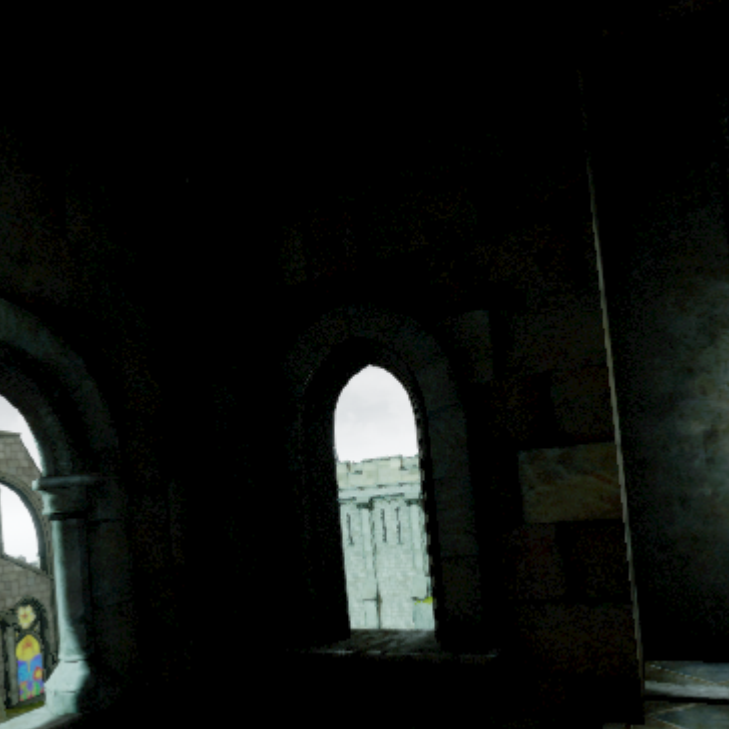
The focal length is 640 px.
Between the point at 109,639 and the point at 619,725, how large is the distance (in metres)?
2.71

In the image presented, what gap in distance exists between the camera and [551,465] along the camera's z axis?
11.5 feet

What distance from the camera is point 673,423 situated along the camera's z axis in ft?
14.6

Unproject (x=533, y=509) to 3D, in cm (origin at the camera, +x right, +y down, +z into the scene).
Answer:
(94, 83, 351)

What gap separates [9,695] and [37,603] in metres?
4.74

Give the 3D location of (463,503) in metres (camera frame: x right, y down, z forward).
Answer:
(0.57, 0.83, 3.63)

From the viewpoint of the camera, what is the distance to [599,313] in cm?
356

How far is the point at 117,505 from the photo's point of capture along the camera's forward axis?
11.1 feet

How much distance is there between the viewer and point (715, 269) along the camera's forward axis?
451cm

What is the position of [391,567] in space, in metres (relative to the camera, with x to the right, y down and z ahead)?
(1.66, 12.60, 37.66)

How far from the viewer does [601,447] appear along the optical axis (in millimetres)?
3435

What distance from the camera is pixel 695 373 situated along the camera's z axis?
444 centimetres

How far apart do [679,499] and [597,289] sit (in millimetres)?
1759

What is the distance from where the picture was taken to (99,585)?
3.15 metres

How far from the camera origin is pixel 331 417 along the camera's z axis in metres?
4.27
